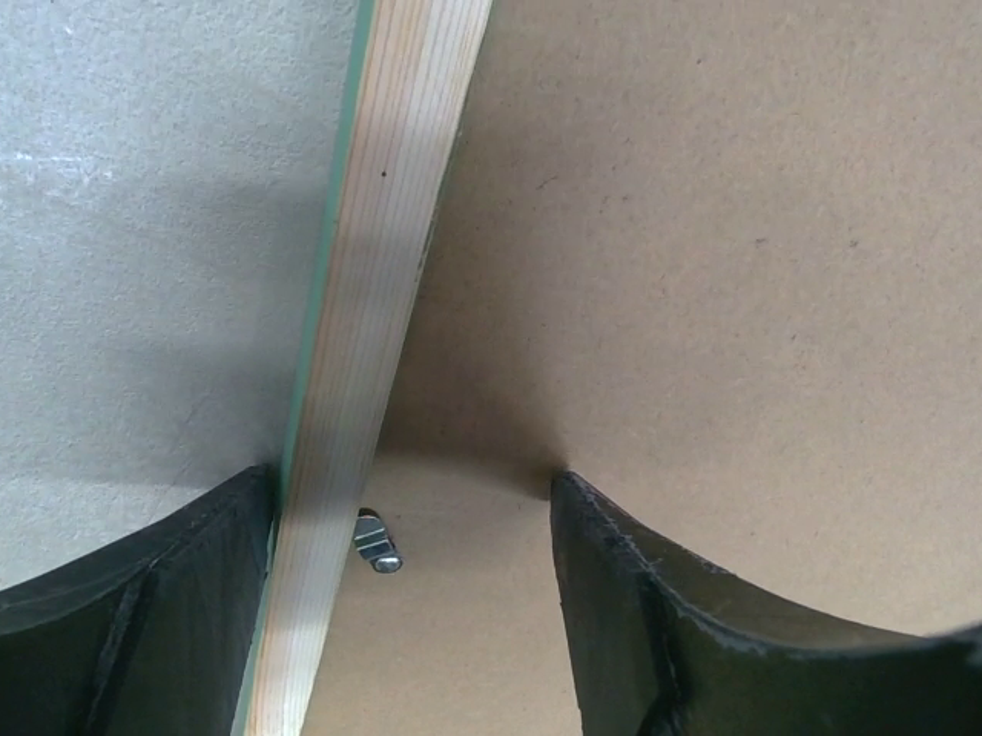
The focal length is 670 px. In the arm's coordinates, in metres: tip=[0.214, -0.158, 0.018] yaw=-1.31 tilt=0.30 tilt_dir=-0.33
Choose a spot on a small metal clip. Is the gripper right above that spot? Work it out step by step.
Small metal clip: pixel (375, 540)
Going straight down, the gripper lands at: (395, 459)
Gap right in the picture ~ -0.005 m
Gap up in the picture ~ -0.027 m
Picture right, in the arm's axes = (cos(yaw), sin(yaw)) = (cos(-1.31), sin(-1.31)) = (0.258, -0.966)
Picture up, in the arm's axes = (-sin(yaw), cos(yaw)) = (0.966, 0.258)
Move = gap right * picture right + gap up * picture up = -0.005 * (0.258, -0.966) + (-0.027) * (0.966, 0.258) = (-0.027, -0.002) m
Target = tip + move = (0.214, -0.158) + (-0.027, -0.002) = (0.187, -0.160) m
Distance to move = sqrt((-0.027)**2 + (-0.002)**2) = 0.027 m
Lined up (within 0.02 m)? 0.027 >= 0.02, so no
